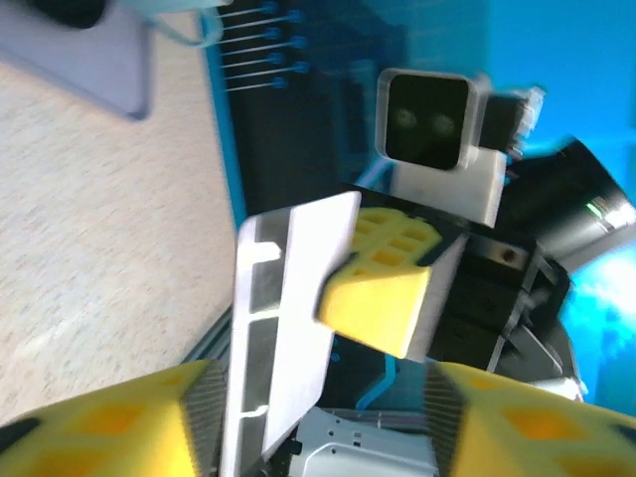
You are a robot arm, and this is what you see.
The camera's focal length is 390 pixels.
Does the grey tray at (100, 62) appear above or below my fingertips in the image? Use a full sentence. In the image, the grey tray at (100, 62) is above the fingertips.
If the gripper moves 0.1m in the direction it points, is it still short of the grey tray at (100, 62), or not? Yep
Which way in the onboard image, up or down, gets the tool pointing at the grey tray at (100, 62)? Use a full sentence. To face the grey tray at (100, 62) head-on, the arm should shift in its camera frame up.
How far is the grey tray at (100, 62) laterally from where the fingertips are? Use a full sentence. The side offset from the fingertips to the grey tray at (100, 62) works out to 0.215m left.
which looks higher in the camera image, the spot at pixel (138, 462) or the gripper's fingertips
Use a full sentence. In the camera image, the gripper's fingertips appear higher than the spot at pixel (138, 462).
